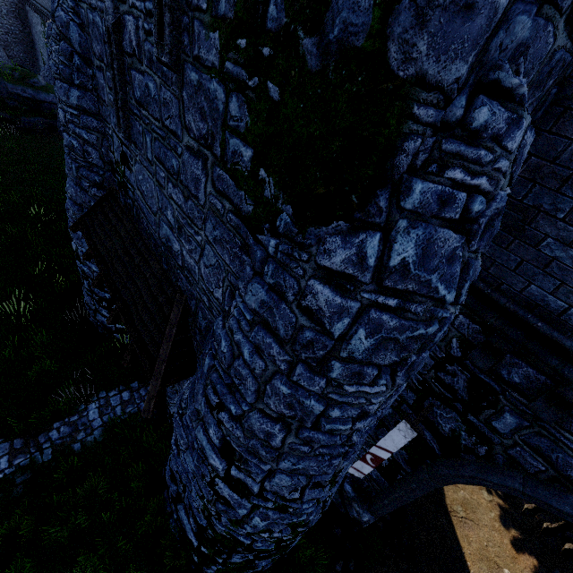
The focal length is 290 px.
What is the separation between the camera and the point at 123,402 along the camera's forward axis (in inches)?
379

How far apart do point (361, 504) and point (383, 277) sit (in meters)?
8.49

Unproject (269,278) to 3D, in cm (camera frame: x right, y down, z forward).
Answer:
(-19, -8, 305)

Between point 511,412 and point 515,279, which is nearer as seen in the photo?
point 515,279

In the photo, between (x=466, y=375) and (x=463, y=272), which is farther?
(x=466, y=375)

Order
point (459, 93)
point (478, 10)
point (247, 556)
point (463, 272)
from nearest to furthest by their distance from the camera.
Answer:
point (478, 10) → point (459, 93) → point (463, 272) → point (247, 556)

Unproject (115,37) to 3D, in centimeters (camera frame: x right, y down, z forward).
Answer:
(-285, -414, 476)

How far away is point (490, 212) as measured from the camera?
7.55 feet

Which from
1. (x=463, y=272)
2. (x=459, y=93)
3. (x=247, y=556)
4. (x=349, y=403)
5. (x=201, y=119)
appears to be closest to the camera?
(x=459, y=93)

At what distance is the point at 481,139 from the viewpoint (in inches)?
82.6

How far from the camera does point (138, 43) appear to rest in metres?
4.33

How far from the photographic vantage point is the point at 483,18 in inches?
64.6

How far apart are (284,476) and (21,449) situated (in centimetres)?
859

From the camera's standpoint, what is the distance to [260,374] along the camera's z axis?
355cm

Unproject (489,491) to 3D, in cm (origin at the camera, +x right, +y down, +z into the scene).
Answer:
(769, 779, 1087)

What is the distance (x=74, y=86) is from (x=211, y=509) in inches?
391

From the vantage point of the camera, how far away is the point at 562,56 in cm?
261

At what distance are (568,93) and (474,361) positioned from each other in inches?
146

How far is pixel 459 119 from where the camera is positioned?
2.05m

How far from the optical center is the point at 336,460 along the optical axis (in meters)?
4.07

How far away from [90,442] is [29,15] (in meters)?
48.0

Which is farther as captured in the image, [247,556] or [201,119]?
[247,556]

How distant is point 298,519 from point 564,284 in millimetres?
5096
